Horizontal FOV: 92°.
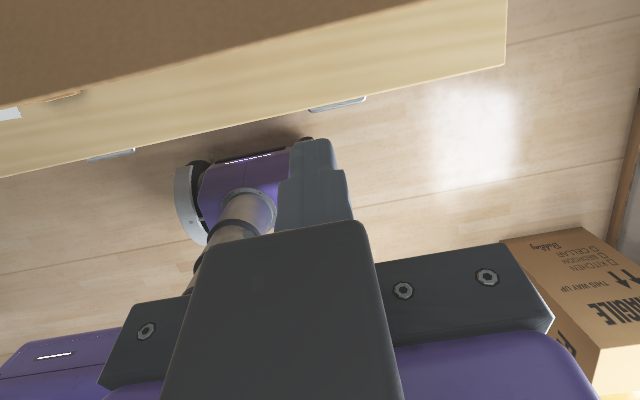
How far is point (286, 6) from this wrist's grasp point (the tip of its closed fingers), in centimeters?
8.4

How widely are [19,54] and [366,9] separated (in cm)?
20.0

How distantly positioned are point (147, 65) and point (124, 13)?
4.1 cm

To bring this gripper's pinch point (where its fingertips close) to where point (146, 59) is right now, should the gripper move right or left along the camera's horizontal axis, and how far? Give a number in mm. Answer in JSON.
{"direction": "left", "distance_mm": 91}

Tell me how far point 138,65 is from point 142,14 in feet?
0.109

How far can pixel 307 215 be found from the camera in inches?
4.24

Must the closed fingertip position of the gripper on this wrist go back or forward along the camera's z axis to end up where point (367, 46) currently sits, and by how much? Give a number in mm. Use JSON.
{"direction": "forward", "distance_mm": 262}

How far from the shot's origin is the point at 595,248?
138.3 centimetres

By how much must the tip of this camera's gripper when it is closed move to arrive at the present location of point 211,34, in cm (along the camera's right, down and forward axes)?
(-5.5, -6.9, 0.6)

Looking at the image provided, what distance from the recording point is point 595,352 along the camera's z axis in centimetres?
102.3

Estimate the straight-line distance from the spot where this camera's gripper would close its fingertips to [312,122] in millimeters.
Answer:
1202

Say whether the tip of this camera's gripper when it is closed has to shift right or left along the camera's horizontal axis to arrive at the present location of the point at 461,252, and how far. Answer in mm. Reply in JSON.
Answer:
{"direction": "right", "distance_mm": 35}

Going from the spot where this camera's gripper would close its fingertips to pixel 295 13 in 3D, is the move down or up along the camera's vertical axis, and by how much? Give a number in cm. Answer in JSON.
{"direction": "up", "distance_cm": 7.7}

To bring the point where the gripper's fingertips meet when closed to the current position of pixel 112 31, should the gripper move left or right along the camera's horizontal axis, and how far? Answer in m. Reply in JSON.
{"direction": "left", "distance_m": 0.115}

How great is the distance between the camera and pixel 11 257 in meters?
1.640

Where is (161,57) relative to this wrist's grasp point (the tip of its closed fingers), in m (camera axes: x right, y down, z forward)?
(-0.082, -0.058, 0.007)

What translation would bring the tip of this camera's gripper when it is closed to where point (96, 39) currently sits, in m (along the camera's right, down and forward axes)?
(-0.124, -0.072, 0.016)

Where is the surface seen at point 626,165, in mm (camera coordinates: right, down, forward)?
(1366, -154, 1370)

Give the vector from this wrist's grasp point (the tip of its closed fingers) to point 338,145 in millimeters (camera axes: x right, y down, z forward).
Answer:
(84, -223, 1203)

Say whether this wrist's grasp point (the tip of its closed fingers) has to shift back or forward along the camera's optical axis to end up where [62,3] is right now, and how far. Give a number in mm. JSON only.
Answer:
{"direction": "forward", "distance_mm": 27}
